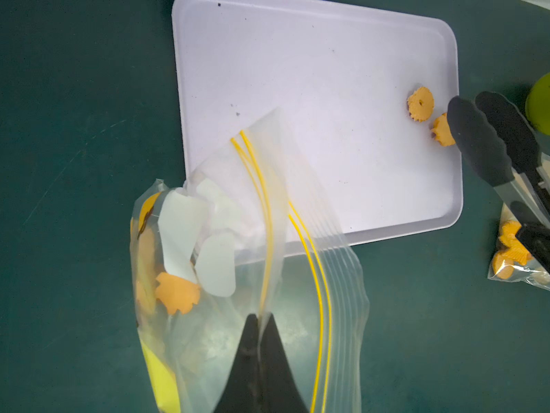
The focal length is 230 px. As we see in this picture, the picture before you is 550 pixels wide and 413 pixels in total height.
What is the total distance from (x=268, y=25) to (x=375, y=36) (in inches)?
5.67

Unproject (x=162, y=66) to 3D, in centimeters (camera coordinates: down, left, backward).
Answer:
(-13.0, 11.2, -21.9)

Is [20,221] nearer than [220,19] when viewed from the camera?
Yes

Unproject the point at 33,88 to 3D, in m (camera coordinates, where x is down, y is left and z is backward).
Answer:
(-0.096, 0.212, -0.184)

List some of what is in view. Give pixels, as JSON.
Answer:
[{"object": "clear resealable bag", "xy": [218, 250]}]

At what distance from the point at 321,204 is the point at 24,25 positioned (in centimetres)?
32.4

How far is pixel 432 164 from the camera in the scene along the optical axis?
342 millimetres

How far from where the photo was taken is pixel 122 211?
213mm

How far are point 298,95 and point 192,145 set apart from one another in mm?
133

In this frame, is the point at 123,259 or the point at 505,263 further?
the point at 505,263

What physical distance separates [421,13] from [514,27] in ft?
0.64

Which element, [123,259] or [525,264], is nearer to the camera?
[123,259]

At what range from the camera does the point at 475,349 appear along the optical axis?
1.285ft

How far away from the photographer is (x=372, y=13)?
29.2 centimetres

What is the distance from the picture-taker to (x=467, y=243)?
1.232 ft

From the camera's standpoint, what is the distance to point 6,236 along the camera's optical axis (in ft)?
0.60

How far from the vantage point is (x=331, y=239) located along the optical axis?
0.29m

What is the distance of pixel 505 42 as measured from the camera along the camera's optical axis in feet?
1.27
